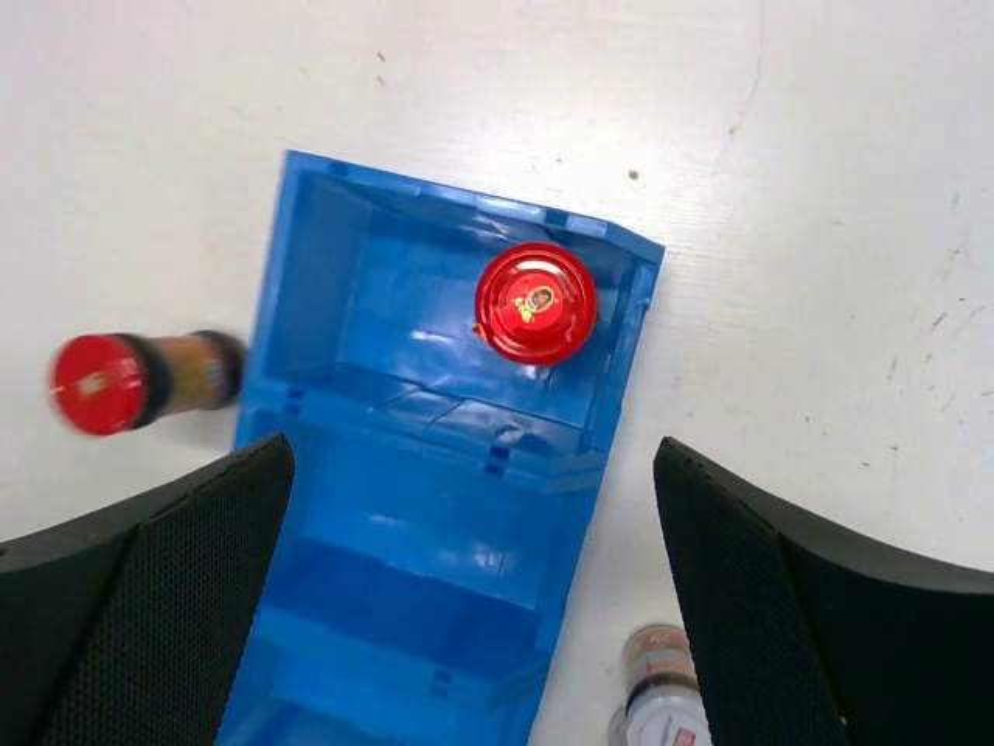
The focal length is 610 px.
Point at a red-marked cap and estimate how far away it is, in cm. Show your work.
Position in the image: (536, 294)
Edge pixels: (535, 243), (535, 364)
Size in pixels = 364 − 243 = 121 px
True size ≈ 6.5 cm
Depth = focal length × true size ÷ size in pixels = 610 × 6.5 ÷ 121 = 32.8 cm
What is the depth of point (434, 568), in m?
0.499
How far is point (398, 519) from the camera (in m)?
0.500
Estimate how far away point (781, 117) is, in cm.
42.3
